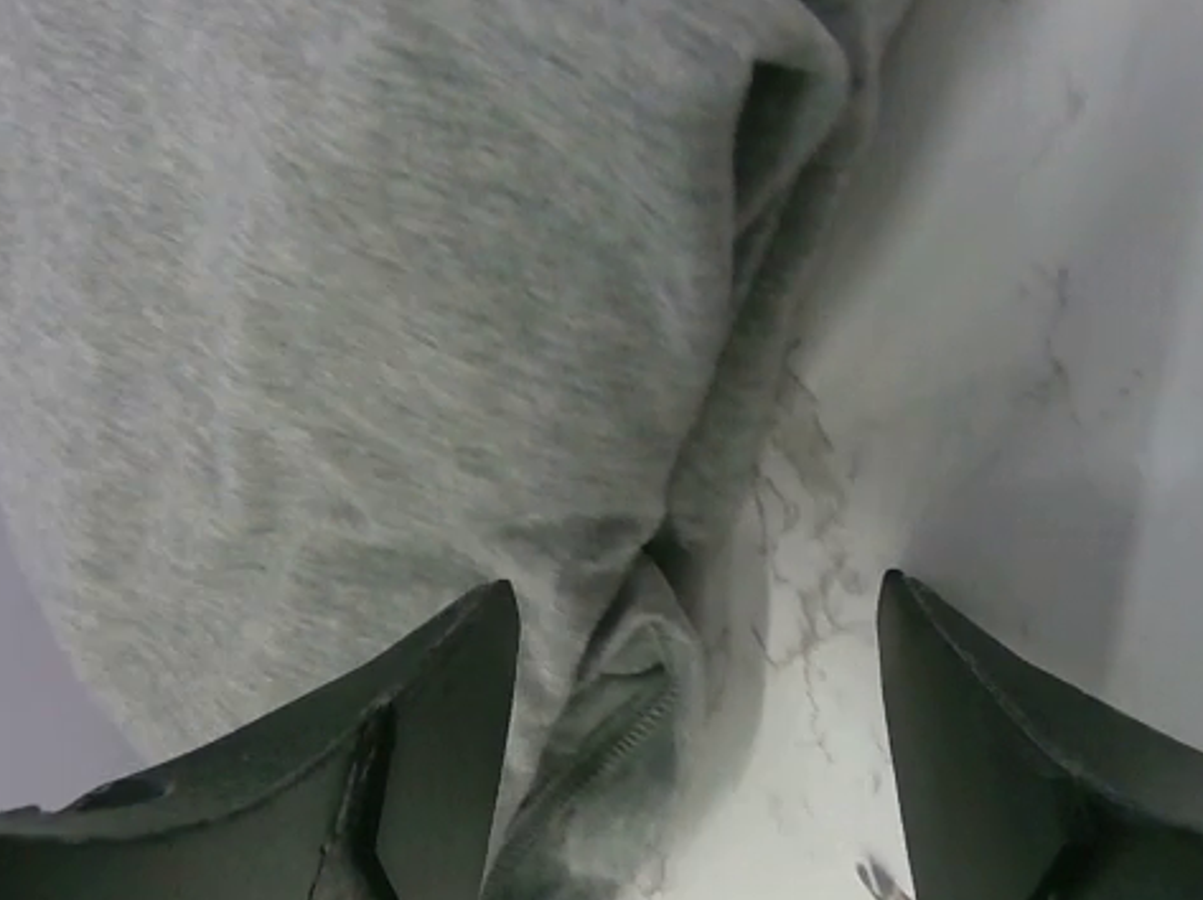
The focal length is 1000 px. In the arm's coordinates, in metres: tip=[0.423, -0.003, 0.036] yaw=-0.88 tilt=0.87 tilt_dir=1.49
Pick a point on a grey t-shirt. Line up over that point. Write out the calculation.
Grey t-shirt: at (390, 199)
Going straight down, the gripper lands at: (786, 561)
Gap right in the image ~ -0.028 m
Gap up in the image ~ 0.058 m
Image right, in the arm's axes = (cos(yaw), sin(yaw)) = (cos(-0.88), sin(-0.88)) = (0.637, -0.771)
Image up, in the arm's axes = (-sin(yaw), cos(yaw)) = (0.771, 0.637)
Move = gap right * image right + gap up * image up = -0.028 * (0.637, -0.771) + 0.058 * (0.771, 0.637) = (0.027, 0.059) m
Goal = tip + move = (0.423, -0.003) + (0.027, 0.059) = (0.450, 0.056) m
Distance to move = sqrt(0.027**2 + 0.059**2) = 0.065 m
Already lined up (within 0.02 m)? 0.065 >= 0.02, so no
